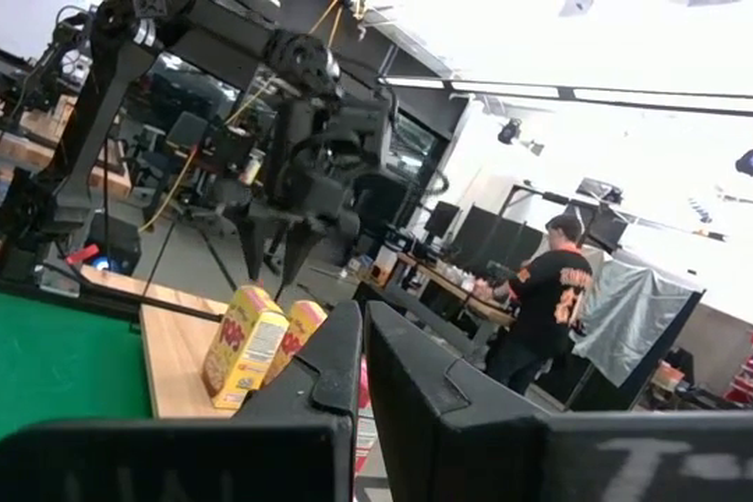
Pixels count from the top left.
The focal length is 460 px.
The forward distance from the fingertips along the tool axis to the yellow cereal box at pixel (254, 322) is 33.5cm.
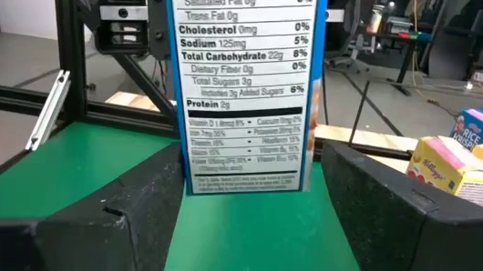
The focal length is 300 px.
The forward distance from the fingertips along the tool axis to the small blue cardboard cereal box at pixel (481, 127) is 26.4cm.
